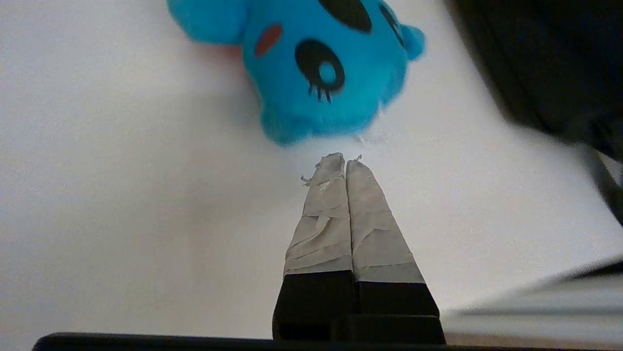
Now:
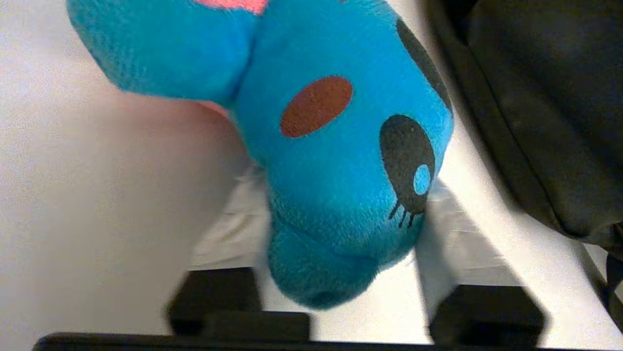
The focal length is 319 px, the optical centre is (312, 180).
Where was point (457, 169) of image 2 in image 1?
[452, 87]
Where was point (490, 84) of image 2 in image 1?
[488, 15]
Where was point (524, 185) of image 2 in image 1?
[515, 96]
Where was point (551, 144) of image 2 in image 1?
[537, 58]
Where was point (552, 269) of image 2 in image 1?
[544, 170]
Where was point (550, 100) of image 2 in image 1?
[540, 20]
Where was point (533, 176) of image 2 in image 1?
[521, 87]
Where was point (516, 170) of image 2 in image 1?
[507, 85]
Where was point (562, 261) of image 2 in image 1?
[561, 167]
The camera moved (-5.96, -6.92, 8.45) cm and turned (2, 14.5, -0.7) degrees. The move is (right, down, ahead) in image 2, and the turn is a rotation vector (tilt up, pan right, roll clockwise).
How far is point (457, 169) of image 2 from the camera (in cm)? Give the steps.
Same point in image 1: (452, 87)
Lens distortion: small
Without the rotation = (452, 87) rotated by (-2, -14.5, 0.7) degrees = (364, 106)
Disparity in x = 364 - 457 = -93 px
Pixels from centre = 364 - 312 = 52 px
Depth = (focal length * move right - pixels from centre * move ahead) / disparity = (319 * (-5.96) - 52 * 8.45) / (-93) = (-1901.24 - 439.4) / (-93) = -2340.64 / (-93) = 25.2 cm
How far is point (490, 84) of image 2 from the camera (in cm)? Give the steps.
Same point in image 1: (488, 15)
Lens distortion: small
Without the rotation = (488, 15) rotated by (-2, -14.5, 0.7) degrees = (394, 45)
Disparity in x = 394 - 490 = -96 px
Pixels from centre = 394 - 312 = 82 px
Depth = (focal length * move right - pixels from centre * move ahead) / disparity = (319 * (-5.96) - 82 * 8.45) / (-96) = (-1901.24 - 692.9) / (-96) = -2594.14 / (-96) = 27.0 cm
